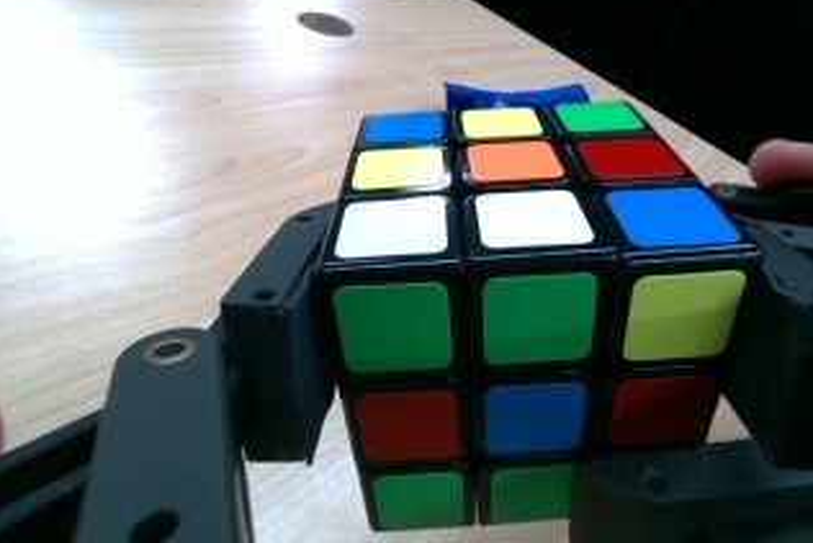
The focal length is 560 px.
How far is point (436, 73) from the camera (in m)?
0.471
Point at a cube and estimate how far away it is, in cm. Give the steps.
Position in the image: (518, 312)
Edges: (327, 325), (740, 302)
Apparent size = sqrt((740 - 327)^2 + (325 - 302)^2) = 414 px
Actual size: about 5.7 cm
Distance from the camera = focal length * actual size / apparent size = 560 * 5.7 / 414 = 7.7 cm
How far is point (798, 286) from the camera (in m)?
0.071
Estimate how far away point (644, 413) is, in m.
0.086
